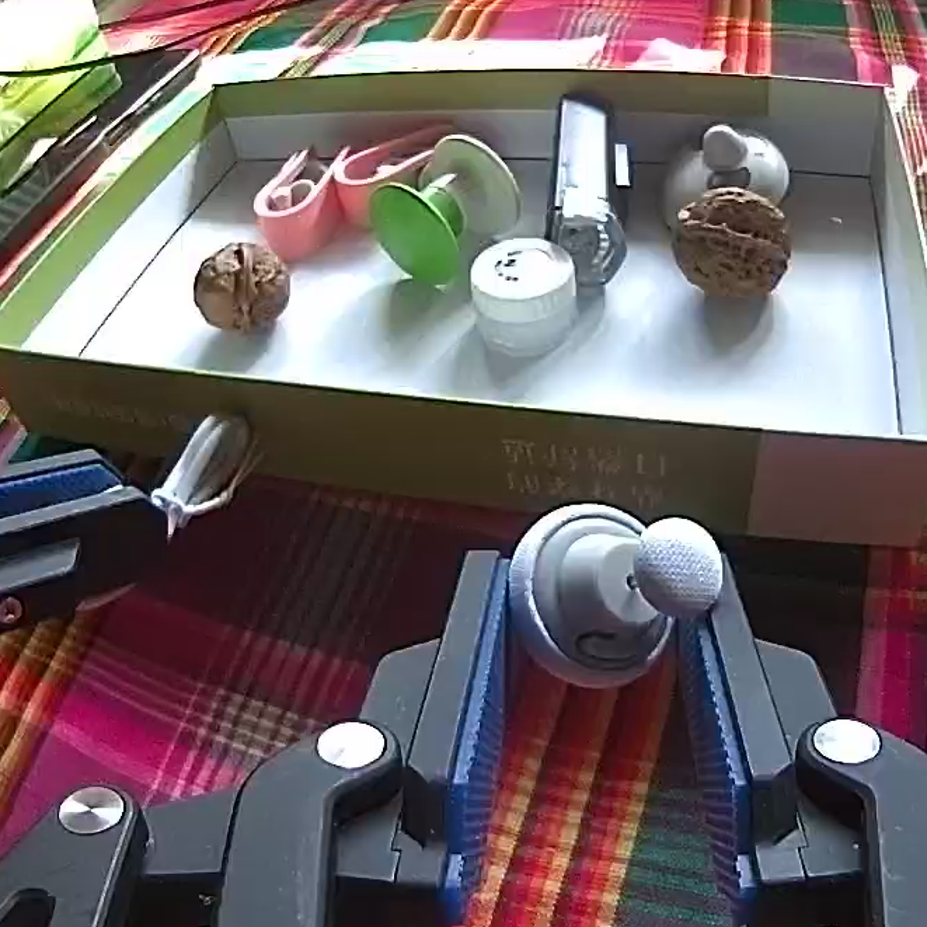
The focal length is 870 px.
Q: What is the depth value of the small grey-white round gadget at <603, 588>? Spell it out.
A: Eleven centimetres.
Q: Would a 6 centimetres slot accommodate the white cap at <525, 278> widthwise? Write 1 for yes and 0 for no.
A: 1
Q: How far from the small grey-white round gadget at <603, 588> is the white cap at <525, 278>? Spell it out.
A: Twelve centimetres.
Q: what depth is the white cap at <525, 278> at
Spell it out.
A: Twenty-two centimetres.
